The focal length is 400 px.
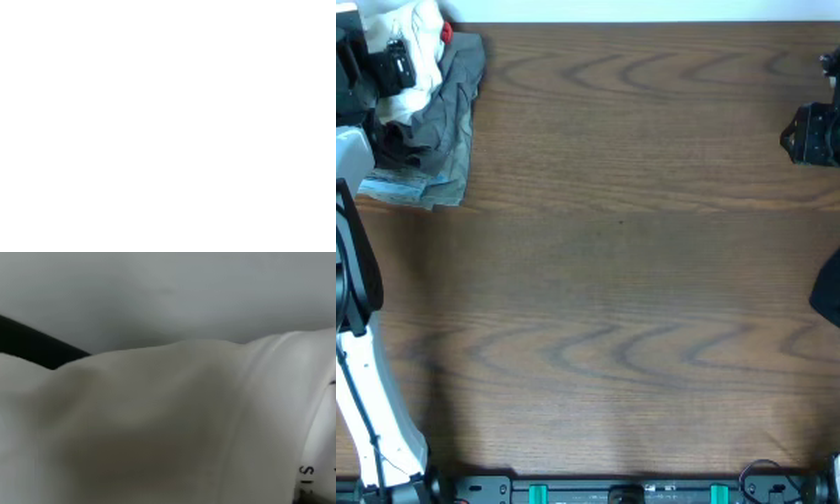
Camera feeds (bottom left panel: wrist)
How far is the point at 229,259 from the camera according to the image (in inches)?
7.39

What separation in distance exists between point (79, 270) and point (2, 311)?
59 mm

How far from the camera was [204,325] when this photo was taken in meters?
0.220

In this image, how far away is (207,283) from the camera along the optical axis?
0.652ft

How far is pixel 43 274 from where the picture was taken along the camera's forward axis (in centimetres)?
19.9

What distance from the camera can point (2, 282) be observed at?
20.4 cm

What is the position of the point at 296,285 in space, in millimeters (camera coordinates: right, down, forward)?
(58, -43, 197)

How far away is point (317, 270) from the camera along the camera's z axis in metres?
0.191

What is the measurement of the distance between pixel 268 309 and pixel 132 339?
0.075 m

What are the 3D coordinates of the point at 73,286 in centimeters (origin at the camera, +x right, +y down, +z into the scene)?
(-5.0, -4.8, 20.5)

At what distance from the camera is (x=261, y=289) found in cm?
20.0

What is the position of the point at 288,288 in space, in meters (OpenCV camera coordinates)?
(0.055, -0.042, 0.198)

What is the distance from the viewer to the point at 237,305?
20.8cm

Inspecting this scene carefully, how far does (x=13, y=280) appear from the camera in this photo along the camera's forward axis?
0.203m
